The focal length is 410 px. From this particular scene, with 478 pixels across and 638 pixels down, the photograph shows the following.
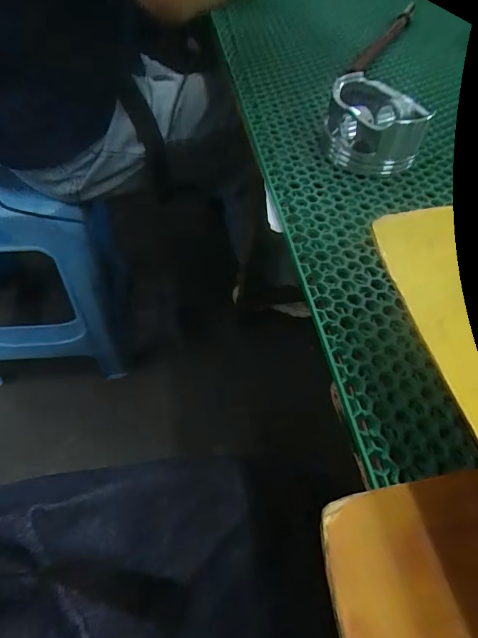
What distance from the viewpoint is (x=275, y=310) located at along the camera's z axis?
43.66 inches

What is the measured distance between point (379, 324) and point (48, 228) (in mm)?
581

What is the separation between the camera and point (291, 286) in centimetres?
104.7

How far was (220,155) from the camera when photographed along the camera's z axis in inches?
27.01

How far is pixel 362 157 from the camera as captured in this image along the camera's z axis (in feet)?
1.15

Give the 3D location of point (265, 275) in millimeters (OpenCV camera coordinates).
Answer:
(67, -110, 1028)

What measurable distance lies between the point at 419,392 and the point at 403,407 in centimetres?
1.5

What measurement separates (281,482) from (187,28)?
657 millimetres

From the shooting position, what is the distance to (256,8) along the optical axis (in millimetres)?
485

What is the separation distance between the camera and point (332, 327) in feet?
0.84

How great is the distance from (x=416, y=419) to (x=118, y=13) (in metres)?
0.62

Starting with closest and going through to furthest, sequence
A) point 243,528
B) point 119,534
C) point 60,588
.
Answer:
1. point 60,588
2. point 119,534
3. point 243,528

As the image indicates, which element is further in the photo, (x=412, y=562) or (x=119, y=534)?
(x=119, y=534)

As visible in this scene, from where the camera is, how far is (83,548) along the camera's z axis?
31.1 centimetres

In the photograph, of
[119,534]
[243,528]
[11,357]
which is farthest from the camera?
[11,357]

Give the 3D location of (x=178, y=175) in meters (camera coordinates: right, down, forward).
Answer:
(-0.105, -0.250, 0.717)

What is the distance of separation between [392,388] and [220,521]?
23.8 cm

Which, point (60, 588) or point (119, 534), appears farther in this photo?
point (119, 534)

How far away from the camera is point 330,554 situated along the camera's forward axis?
0.578 feet

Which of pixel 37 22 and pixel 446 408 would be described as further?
pixel 37 22

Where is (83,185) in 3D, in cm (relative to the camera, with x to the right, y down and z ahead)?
(-22.5, -19.3, 59.4)

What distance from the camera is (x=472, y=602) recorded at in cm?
17.0

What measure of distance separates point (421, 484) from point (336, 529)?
47 millimetres
